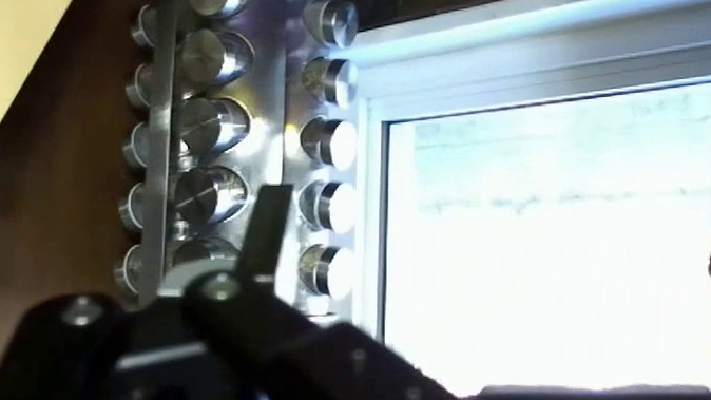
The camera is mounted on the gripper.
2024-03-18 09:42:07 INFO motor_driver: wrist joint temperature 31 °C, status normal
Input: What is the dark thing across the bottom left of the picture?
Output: Part of a black gripper
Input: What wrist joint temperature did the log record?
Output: The log recorded a wrist joint temperature of 31 °C.
Input: How far into the scene is the surface at 401,301, counting from the camera in centimeters? Format: JSON
Output: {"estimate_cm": 81.6}
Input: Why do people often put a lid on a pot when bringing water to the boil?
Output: A lid traps heat and steam, so the water boils sooner.
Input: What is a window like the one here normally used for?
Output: A window is normally used to let in daylight and fresh air and to see outside.
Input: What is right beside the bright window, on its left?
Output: A metal rack holding rows of small jars with shiny lids is to the left of the window.
